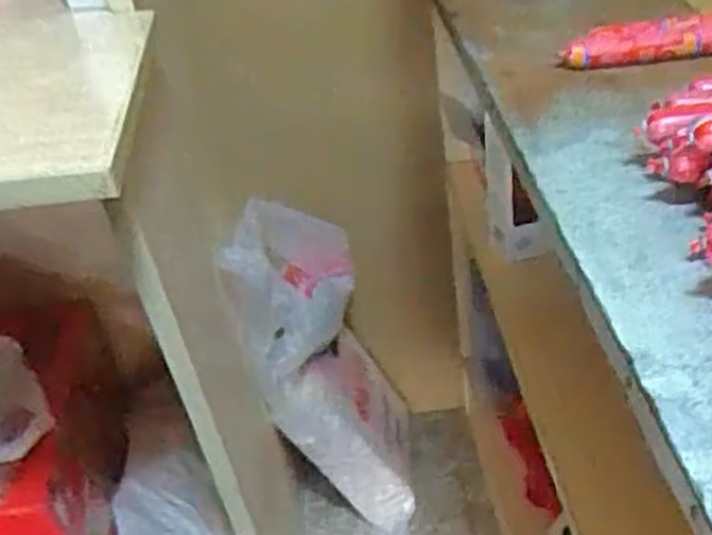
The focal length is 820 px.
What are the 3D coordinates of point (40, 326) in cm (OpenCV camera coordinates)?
(-43.7, 9.7, 133.2)

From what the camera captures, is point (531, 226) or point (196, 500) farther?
point (196, 500)

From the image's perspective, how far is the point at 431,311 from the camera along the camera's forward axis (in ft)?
4.389

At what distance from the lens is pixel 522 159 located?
1.588 feet

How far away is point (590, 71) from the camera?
59.9 centimetres

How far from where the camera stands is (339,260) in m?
1.143

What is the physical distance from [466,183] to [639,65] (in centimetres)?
53.4

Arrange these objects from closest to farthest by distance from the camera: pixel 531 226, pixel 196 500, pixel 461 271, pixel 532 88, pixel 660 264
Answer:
1. pixel 660 264
2. pixel 532 88
3. pixel 531 226
4. pixel 196 500
5. pixel 461 271

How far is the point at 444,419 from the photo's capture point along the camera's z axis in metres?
1.490

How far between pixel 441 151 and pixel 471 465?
524 mm

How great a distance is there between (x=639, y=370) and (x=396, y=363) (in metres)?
1.113

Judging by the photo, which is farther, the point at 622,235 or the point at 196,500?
the point at 196,500

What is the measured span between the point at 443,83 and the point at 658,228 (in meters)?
0.695

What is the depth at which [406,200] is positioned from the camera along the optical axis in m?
1.255

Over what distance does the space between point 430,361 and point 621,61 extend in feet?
2.748

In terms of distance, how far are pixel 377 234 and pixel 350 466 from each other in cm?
35.8

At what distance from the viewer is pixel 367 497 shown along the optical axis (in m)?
1.247

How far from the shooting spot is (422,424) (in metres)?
1.488

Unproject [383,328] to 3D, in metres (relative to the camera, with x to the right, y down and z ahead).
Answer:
(0.050, 0.103, 1.398)

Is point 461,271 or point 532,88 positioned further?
point 461,271

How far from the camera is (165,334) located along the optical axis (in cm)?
74.4

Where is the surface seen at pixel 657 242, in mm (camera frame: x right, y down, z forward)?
(149, -14, 397)

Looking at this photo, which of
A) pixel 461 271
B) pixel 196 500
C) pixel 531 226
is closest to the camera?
pixel 531 226
